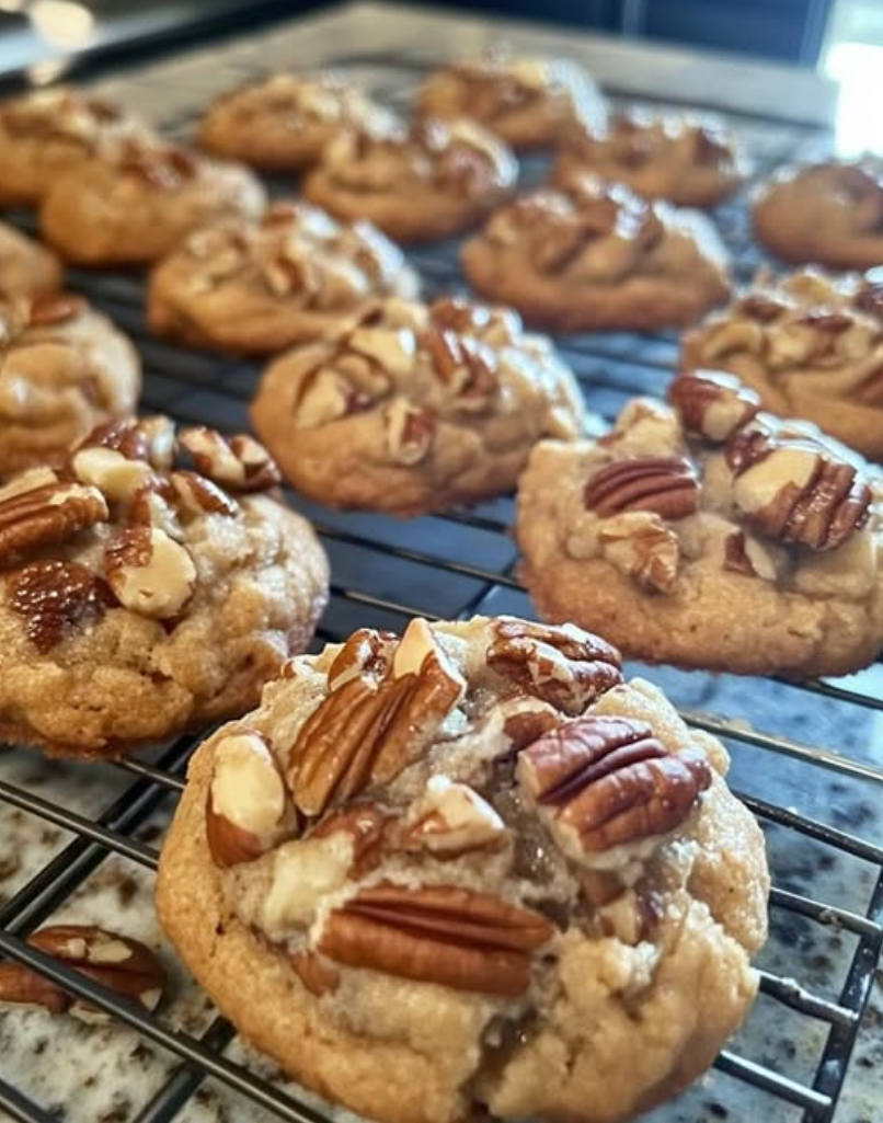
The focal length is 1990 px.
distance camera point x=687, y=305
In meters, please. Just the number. 0.467
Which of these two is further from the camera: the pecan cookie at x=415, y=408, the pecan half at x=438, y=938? pecan cookie
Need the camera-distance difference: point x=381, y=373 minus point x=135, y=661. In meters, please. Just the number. 0.071
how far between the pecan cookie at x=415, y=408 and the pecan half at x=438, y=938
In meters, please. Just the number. 0.152
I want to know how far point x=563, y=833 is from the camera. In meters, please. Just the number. 0.278
